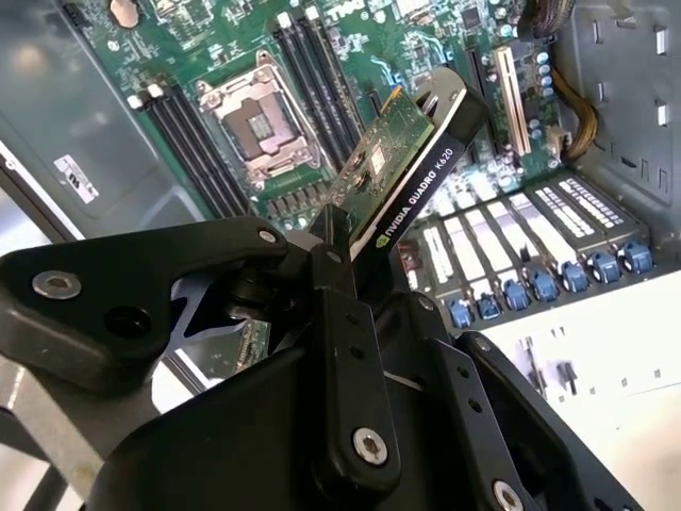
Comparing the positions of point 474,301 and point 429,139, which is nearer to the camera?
point 429,139

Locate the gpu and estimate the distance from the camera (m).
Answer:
(410, 171), 0.137 m

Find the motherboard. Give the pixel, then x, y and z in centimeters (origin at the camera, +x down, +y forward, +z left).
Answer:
[214,64], at (-14.9, 32.7, 9.8)

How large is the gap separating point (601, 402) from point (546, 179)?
0.372 meters

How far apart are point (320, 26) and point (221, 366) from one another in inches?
10.43

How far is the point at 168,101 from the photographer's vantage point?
1.110 feet

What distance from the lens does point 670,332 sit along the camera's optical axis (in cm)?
49.8

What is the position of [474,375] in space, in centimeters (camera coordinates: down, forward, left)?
(2.6, 9.0, -2.9)

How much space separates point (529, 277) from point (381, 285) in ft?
0.669

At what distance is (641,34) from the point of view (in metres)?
0.224

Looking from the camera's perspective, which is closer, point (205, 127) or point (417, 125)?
point (417, 125)

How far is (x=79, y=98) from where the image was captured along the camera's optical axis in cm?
29.1

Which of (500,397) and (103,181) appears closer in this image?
(500,397)

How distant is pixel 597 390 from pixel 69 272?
2.109ft

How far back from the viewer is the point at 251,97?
0.337 m

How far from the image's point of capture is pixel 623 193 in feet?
0.988

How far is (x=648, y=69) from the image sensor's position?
22.8 cm

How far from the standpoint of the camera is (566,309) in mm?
266

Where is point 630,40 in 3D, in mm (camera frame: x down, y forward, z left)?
(-120, 234, -164)
